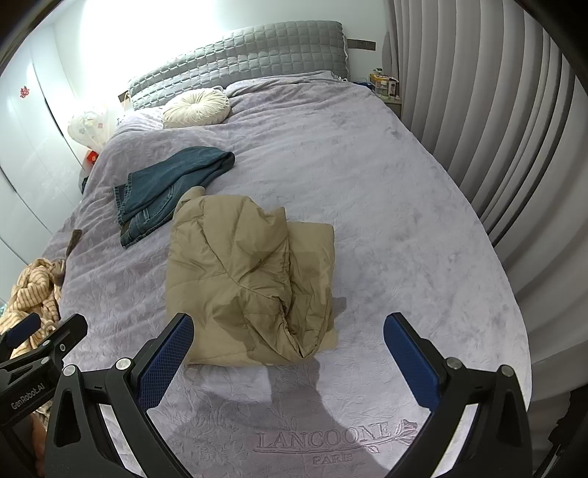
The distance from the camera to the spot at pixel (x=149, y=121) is 81 centimetres.
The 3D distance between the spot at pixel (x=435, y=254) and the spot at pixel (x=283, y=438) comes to 40 centimetres.
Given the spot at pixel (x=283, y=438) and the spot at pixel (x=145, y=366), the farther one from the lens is the spot at pixel (x=283, y=438).
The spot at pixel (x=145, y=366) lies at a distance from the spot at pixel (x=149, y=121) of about 117 centimetres.
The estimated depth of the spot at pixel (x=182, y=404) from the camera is 25 centimetres.
